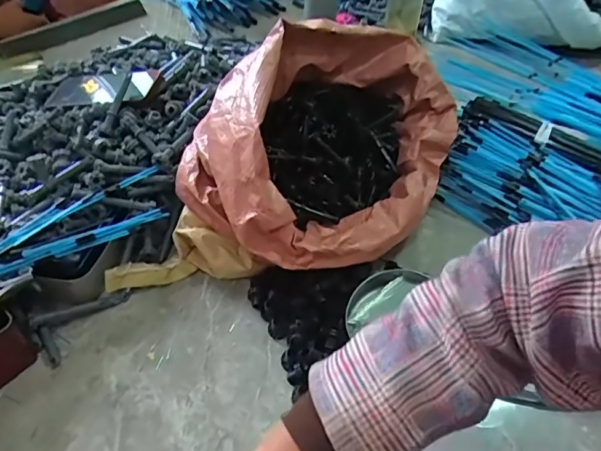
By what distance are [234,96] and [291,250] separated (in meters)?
0.183

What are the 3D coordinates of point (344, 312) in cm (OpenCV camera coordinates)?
(5.1, 9.9, 55.7)

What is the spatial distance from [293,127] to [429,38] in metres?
0.598

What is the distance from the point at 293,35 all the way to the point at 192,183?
0.712 ft

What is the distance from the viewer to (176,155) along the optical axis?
645 millimetres

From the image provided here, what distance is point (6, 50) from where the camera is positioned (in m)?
0.932

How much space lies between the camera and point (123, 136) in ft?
2.181

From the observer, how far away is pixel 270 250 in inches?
21.26

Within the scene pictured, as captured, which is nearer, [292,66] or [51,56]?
[292,66]

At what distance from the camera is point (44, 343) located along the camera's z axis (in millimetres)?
534

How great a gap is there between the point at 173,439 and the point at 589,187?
635mm

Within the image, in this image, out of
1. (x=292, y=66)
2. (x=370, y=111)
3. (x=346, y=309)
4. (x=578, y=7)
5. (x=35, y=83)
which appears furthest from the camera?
(x=578, y=7)

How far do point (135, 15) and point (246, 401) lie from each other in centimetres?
90.5

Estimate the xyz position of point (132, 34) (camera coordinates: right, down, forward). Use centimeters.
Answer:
(-34.6, -39.4, 100.4)

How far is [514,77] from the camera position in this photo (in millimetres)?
909

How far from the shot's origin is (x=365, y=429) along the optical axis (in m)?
0.299

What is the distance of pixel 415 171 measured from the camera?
0.623 metres

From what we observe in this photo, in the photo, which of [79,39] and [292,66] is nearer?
[292,66]

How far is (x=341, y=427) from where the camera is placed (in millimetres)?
301

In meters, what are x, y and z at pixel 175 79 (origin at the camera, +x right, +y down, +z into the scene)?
(-0.188, -0.218, 0.731)

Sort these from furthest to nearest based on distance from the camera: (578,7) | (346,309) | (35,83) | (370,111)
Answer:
(578,7) → (35,83) → (370,111) → (346,309)

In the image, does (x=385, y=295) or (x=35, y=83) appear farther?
(x=35, y=83)

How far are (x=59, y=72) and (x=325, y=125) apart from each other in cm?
46.1
